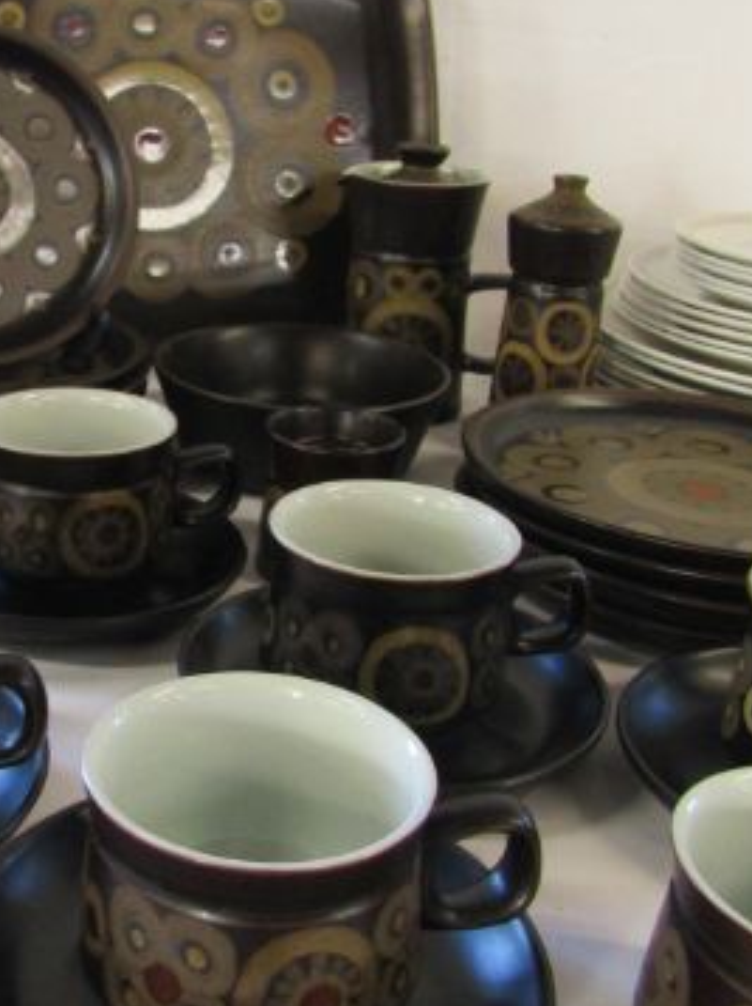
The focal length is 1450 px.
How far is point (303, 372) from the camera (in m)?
0.966
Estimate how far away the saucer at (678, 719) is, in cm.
64.6
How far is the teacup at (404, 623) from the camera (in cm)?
60.9
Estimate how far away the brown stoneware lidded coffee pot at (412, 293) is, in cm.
98.7
